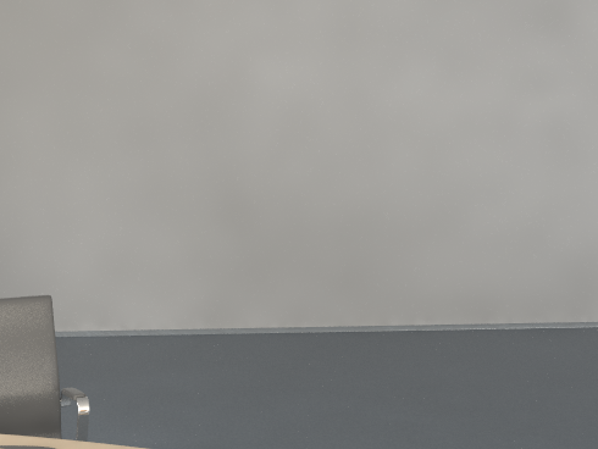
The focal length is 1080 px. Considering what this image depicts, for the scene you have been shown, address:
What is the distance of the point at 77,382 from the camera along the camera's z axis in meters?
6.24

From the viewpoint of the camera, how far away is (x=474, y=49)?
721 centimetres

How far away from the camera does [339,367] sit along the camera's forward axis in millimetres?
6621

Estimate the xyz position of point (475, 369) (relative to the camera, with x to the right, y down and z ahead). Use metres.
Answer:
(1.07, 0.89, 6.65)

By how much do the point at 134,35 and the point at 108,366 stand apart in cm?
210

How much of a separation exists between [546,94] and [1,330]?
4498 mm

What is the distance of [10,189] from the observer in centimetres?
698

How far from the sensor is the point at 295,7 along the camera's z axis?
276 inches

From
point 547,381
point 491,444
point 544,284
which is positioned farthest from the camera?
point 544,284

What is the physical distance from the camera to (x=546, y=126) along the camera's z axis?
7362 mm

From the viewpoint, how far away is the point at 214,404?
5922mm

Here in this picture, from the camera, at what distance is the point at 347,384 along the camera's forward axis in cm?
630

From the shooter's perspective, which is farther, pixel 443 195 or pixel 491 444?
pixel 443 195

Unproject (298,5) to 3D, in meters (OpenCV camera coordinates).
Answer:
(-0.01, -1.38, 7.01)

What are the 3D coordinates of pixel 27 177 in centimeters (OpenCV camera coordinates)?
(-177, -31, 698)

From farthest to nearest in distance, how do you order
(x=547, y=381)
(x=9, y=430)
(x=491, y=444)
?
(x=547, y=381) → (x=491, y=444) → (x=9, y=430)

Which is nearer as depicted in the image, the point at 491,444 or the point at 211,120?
the point at 491,444

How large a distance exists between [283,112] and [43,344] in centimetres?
344

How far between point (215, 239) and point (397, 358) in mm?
1440

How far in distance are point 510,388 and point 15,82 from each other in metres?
3.59

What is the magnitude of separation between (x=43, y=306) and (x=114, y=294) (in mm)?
3187

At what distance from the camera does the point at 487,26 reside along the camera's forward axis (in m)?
7.19
